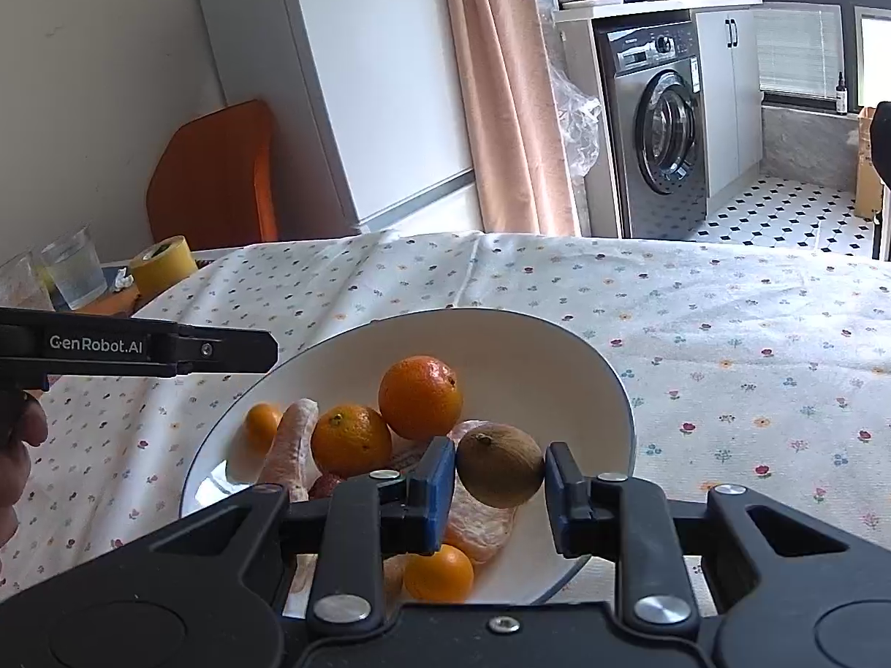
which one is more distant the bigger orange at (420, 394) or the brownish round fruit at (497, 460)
the bigger orange
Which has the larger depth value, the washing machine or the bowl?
the washing machine
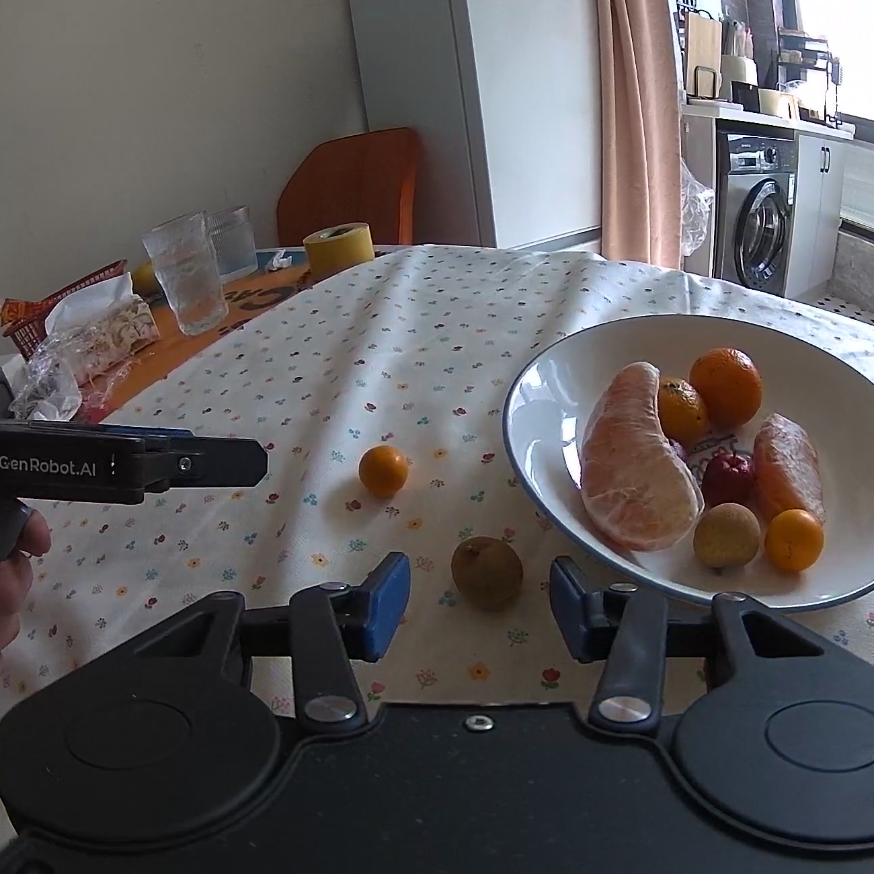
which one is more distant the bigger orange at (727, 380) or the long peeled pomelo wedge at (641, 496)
the bigger orange
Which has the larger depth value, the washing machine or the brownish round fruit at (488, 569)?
the washing machine
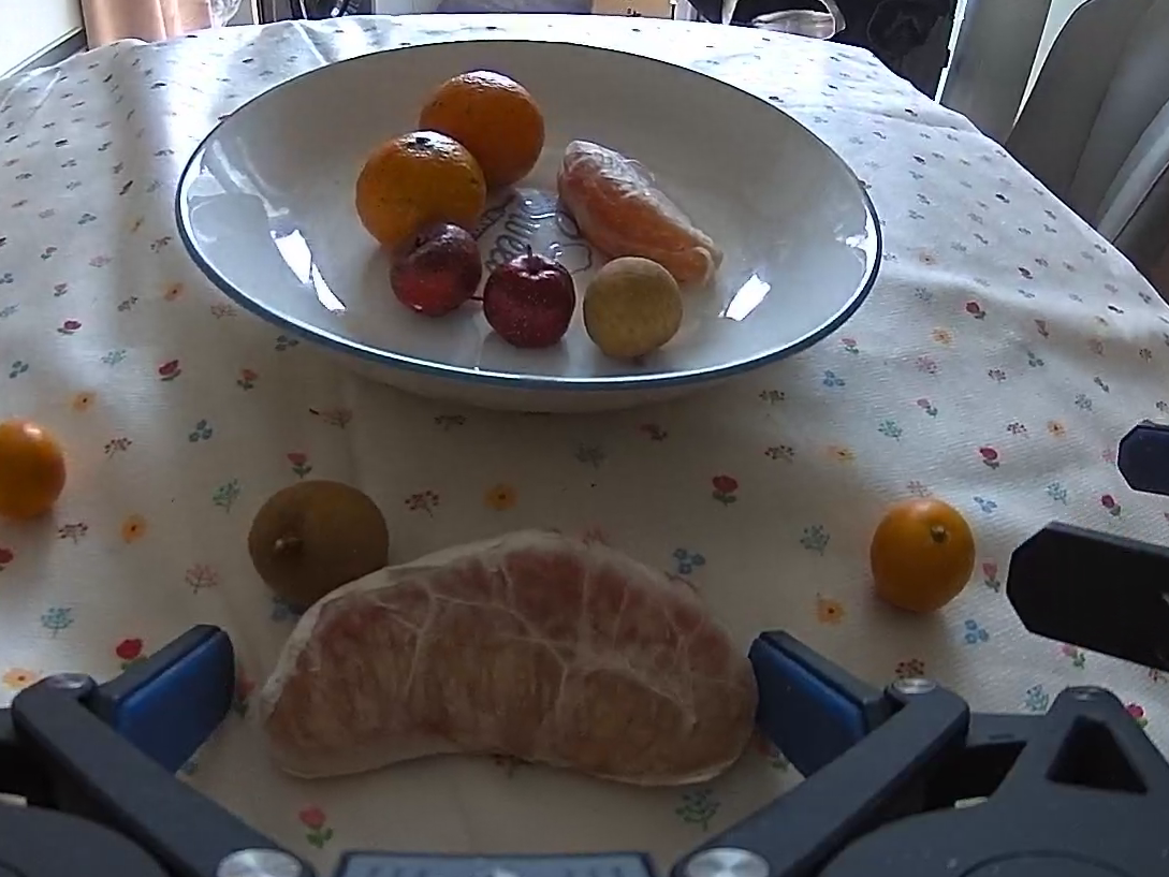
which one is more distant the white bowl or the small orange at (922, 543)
the white bowl
